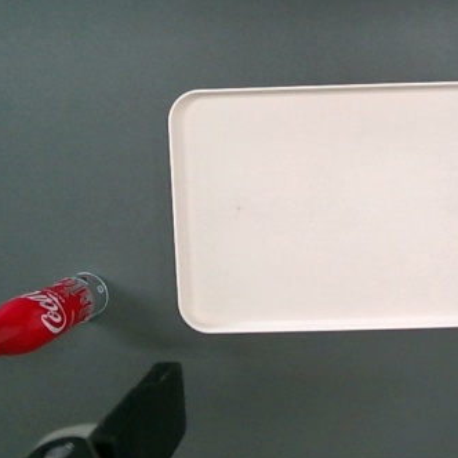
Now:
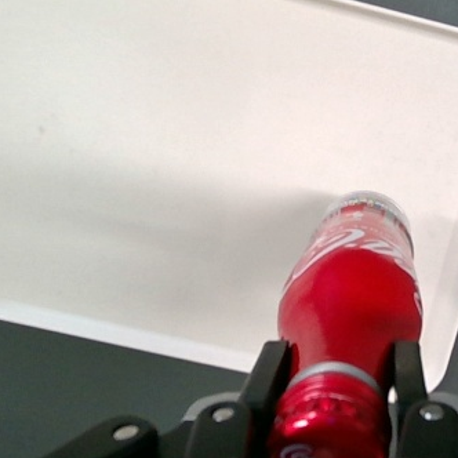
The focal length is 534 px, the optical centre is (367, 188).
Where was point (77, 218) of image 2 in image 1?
[271, 256]
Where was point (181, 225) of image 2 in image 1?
[333, 244]
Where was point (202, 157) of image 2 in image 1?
[337, 198]
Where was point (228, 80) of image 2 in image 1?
[342, 148]
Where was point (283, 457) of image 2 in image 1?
moved
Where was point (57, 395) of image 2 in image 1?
[279, 375]
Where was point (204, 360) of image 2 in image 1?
[367, 328]
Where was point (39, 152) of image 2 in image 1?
[241, 221]
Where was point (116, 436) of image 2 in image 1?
on the gripper
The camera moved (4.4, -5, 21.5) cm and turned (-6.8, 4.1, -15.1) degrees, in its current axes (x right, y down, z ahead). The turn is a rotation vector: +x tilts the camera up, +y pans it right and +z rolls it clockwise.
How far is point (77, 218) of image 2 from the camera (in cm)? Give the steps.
In image 1: (271, 256)
Lens distortion: small
With the camera's turn undone = (271, 256) rotated by (6.8, -4.1, 15.1) degrees = (226, 161)
Parallax in x = 226 - 77 = 149 px
Pixels from centre = 226 - 367 = -141 px
Depth = (focal length · move right - pixels from centre · move ahead) / parallax = (534 · 4.4 - (-141) · 21.5) / 149 = (2349.6 - (-3031.5)) / 149 = 5381.1 / 149 = 36.1 cm
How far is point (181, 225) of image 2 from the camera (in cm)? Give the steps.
In image 1: (333, 244)
Lens distortion: small
With the camera's turn undone = (333, 244) rotated by (6.8, -4.1, 15.1) degrees = (290, 165)
Parallax in x = 290 - 181 = 109 px
Pixels from centre = 290 - 367 = -77 px
Depth = (focal length · move right - pixels from centre · move ahead) / parallax = (534 · 4.4 - (-77) · 21.5) / 109 = (2349.6 - (-1655.5)) / 109 = 4005.1 / 109 = 36.7 cm
